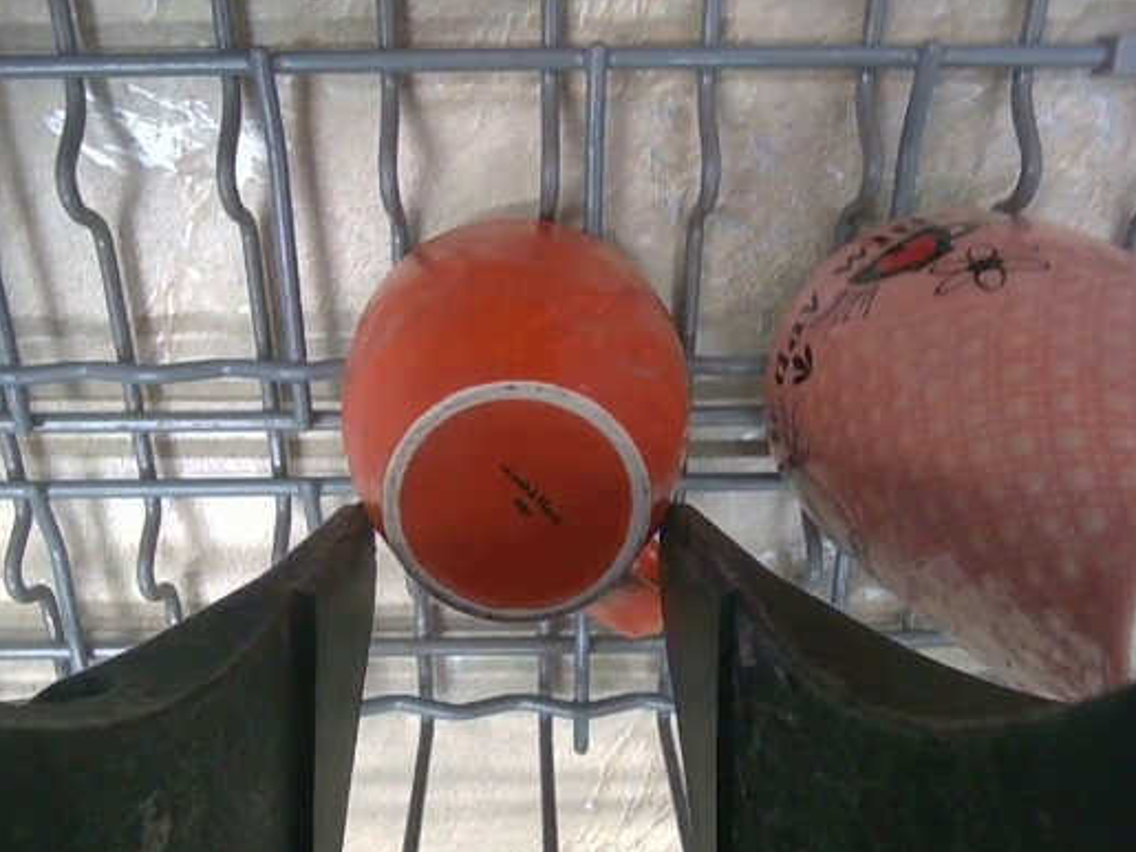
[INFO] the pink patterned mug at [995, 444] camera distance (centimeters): 10.8
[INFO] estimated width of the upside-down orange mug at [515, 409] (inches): 2.2
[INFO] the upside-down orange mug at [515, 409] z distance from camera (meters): 0.122
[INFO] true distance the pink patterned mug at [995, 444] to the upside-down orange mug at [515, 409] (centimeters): 6.2
